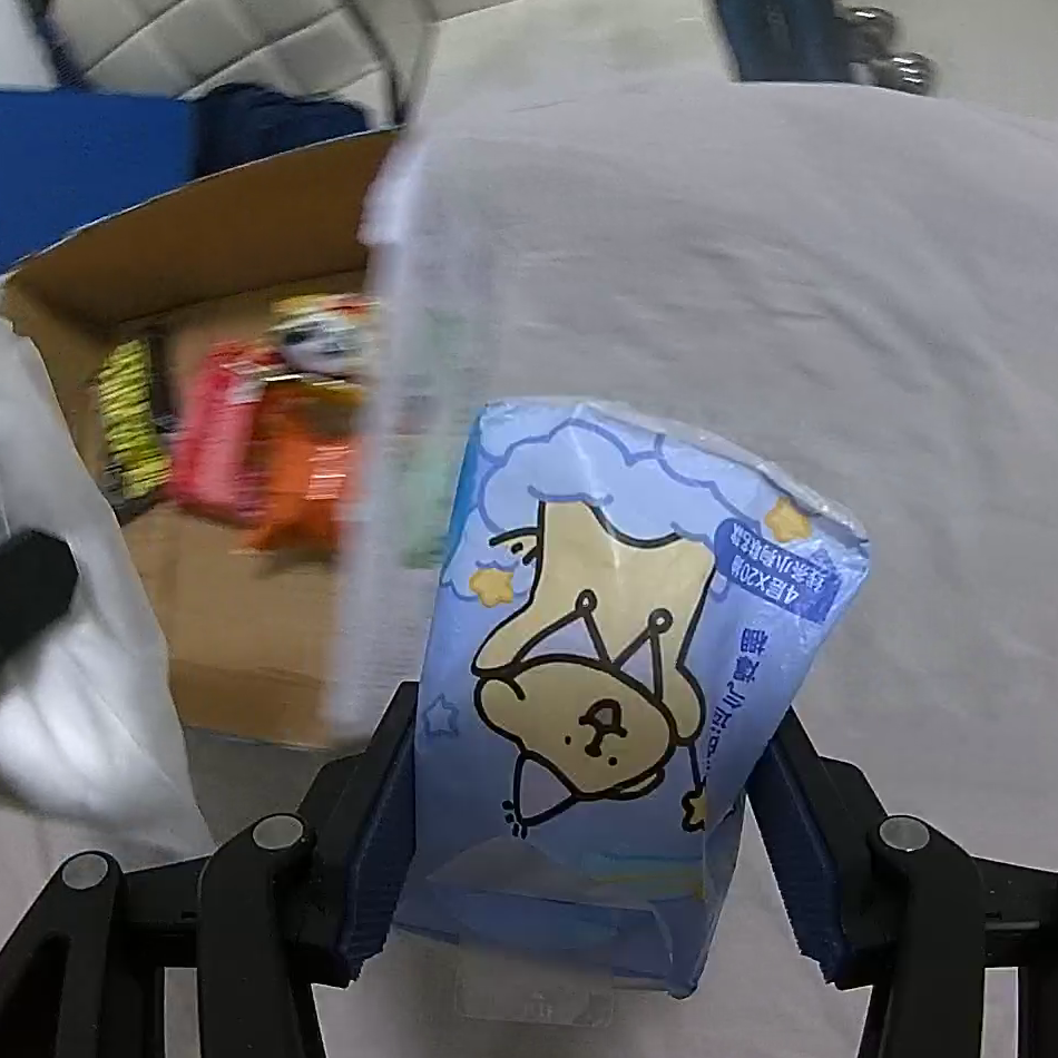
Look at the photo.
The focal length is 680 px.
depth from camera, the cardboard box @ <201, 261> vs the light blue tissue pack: farther
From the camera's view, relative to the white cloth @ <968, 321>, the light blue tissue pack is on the left.
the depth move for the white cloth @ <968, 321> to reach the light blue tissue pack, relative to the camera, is closer
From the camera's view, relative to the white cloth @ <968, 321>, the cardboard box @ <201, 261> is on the left.
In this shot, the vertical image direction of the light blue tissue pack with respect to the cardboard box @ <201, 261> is down.
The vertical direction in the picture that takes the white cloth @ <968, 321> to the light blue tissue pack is down.
